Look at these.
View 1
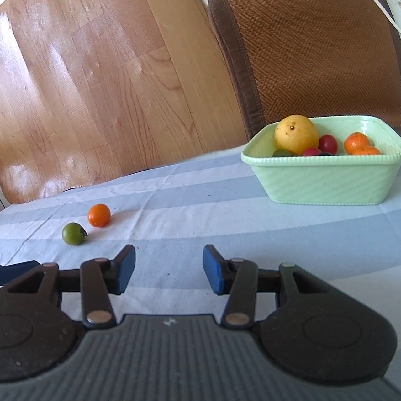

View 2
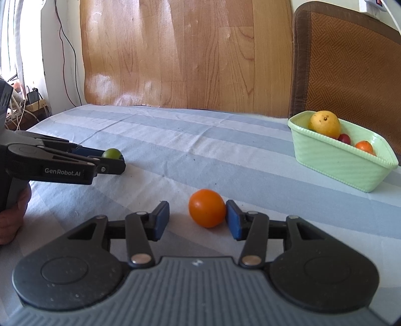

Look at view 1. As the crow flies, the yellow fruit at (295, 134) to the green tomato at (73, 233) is 30.0 cm.
